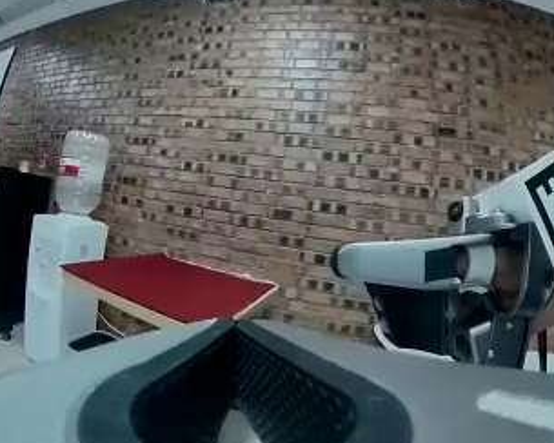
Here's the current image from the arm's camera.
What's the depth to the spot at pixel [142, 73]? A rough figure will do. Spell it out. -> one hundred forty centimetres
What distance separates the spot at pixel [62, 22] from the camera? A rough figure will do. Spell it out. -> one hundred fifty-three centimetres
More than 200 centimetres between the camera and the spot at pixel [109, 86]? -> no
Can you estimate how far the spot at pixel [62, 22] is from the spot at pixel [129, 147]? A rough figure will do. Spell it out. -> one hundred fifty-eight centimetres
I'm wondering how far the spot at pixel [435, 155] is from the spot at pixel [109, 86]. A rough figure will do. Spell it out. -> one hundred ninety-two centimetres
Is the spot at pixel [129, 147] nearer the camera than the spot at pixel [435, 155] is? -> no
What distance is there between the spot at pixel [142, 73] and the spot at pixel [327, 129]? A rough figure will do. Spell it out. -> one hundred seventeen centimetres
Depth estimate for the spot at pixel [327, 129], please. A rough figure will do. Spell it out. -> one hundred twenty-seven centimetres
